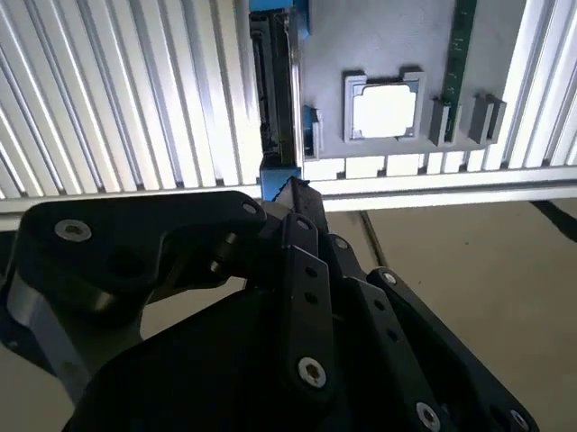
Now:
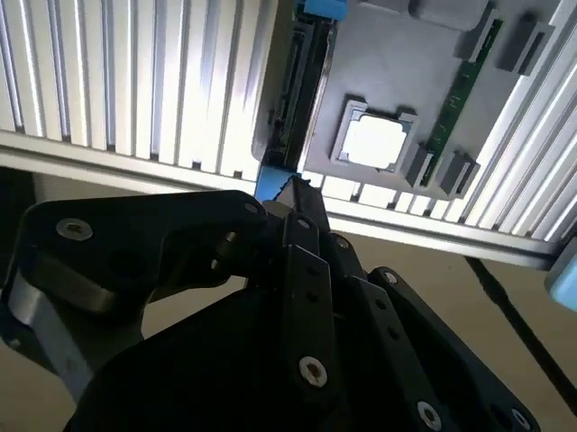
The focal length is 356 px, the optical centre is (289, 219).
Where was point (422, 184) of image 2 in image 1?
[446, 139]
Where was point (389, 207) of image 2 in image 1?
[420, 172]
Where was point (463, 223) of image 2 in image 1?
[507, 168]
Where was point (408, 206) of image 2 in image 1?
[441, 166]
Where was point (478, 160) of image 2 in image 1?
[503, 98]
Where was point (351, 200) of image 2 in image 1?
[378, 175]
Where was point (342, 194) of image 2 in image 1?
[367, 172]
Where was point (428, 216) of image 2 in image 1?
[465, 170]
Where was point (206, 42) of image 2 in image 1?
[194, 64]
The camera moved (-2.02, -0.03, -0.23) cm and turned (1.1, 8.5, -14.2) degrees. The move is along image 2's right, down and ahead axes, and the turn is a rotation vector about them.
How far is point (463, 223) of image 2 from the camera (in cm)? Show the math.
Match in image 1: (507, 168)
Lens distortion: small
Without the rotation = (507, 168) rotated by (-1.1, -8.5, 14.2) degrees = (445, 223)
Disparity in x = 445 - 463 = -18 px
Pixels from centre = 445 - 289 = 156 px
Depth = (focal length * move right - pixels from centre * move ahead) / disparity = (356 * (-2.02) - 156 * (-0.23)) / (-18) = (-719.12 - (-35.88)) / (-18) = -683.24 / (-18) = 38.0 cm
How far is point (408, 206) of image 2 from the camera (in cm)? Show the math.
Match in image 1: (441, 166)
Lens distortion: small
Without the rotation = (441, 166) rotated by (-1.1, -8.5, 14.2) degrees = (389, 206)
Disparity in x = 389 - 408 = -19 px
Pixels from centre = 389 - 289 = 100 px
Depth = (focal length * move right - pixels from centre * move ahead) / disparity = (356 * (-2.02) - 100 * (-0.23)) / (-19) = (-719.12 - (-23)) / (-19) = -696.12 / (-19) = 36.6 cm
